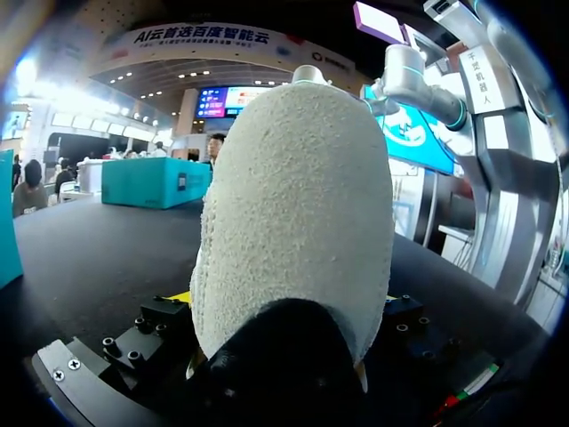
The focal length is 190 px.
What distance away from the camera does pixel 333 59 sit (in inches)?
219.81

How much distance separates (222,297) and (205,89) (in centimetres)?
813.7

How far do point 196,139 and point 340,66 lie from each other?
21.082ft

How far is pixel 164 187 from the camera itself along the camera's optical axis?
420 mm

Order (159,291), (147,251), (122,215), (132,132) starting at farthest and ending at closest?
(132,132)
(122,215)
(147,251)
(159,291)

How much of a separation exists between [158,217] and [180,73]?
23.723ft

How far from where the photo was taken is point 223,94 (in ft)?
19.455

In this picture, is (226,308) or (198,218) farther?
(198,218)

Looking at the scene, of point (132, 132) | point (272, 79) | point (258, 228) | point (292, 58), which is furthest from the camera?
point (272, 79)

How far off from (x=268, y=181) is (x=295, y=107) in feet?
0.076

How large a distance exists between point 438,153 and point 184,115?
7293 millimetres

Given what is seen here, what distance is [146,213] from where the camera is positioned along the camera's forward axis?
1.222ft

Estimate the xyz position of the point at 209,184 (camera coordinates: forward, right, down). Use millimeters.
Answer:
(774, -324, -145)

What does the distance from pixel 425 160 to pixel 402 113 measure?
1.594ft

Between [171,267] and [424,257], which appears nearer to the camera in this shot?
[171,267]

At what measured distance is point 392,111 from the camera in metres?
0.625

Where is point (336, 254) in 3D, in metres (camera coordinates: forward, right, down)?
(0.047, 0.014, 0.010)

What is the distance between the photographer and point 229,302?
4.7 cm

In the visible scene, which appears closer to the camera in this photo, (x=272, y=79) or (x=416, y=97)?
(x=416, y=97)

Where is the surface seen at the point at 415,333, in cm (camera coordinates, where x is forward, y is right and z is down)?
(5.0, 5.2, 4.6)

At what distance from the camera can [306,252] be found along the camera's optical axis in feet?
0.152

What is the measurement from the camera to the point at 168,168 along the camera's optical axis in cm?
42.2

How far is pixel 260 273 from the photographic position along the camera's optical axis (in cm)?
4.7
